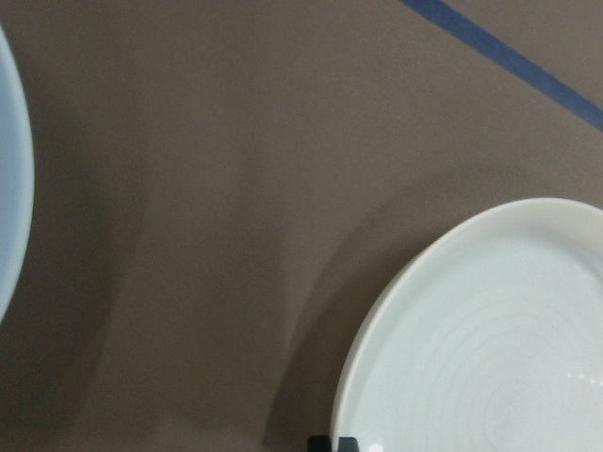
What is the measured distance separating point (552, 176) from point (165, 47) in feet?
0.574

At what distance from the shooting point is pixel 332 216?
0.163m

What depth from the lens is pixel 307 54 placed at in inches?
6.10

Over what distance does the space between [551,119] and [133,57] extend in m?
0.180

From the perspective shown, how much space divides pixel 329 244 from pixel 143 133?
7.3 cm

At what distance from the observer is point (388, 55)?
16.8 cm

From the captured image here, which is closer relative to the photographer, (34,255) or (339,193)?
(34,255)

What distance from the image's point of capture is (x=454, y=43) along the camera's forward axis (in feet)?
0.595

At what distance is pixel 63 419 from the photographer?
13.2 centimetres

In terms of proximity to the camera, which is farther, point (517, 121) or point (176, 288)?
point (517, 121)

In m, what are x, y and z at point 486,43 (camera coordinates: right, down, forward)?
(0.079, -0.081, 0.188)

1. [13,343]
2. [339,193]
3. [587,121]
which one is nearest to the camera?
[13,343]

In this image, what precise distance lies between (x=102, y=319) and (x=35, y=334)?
0.059 feet

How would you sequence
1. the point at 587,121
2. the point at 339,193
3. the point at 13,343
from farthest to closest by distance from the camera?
the point at 587,121 > the point at 339,193 > the point at 13,343

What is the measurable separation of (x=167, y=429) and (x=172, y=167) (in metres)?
0.084

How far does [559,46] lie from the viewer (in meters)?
0.204

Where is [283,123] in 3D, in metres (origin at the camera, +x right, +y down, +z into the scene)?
(-0.006, -0.038, 0.153)

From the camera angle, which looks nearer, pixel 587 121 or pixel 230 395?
pixel 230 395

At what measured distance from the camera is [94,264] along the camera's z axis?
13.3cm

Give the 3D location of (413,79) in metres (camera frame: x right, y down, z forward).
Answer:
(0.044, -0.061, 0.174)

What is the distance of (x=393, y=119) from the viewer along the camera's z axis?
172mm

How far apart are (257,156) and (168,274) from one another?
0.049 m

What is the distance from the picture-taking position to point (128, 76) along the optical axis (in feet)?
0.445
